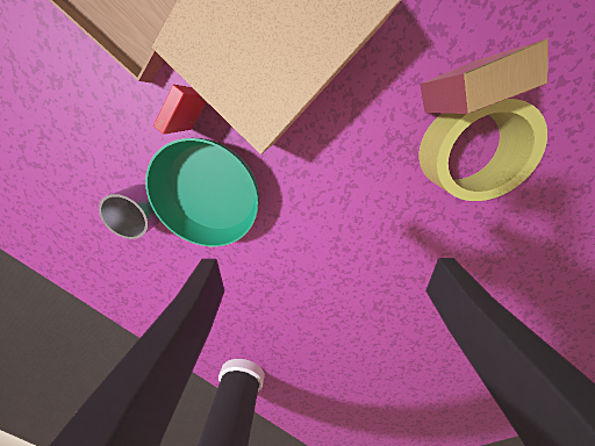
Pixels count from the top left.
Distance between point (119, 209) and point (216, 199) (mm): 135 mm
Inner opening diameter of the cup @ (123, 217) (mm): 55 mm
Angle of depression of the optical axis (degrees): 64 degrees
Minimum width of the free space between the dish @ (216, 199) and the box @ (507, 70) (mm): 203 mm
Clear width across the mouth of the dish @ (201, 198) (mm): 133 mm
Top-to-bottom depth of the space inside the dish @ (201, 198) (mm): 31 mm
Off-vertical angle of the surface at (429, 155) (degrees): 0 degrees
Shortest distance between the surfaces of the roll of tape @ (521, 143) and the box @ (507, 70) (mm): 5 mm
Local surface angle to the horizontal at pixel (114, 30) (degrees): 0 degrees
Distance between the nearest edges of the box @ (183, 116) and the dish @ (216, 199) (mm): 7 mm
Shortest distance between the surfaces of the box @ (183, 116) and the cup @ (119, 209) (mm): 101 mm
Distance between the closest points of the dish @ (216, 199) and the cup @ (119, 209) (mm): 5 mm
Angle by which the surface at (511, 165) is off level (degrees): 90 degrees
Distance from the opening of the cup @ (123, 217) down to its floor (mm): 43 mm
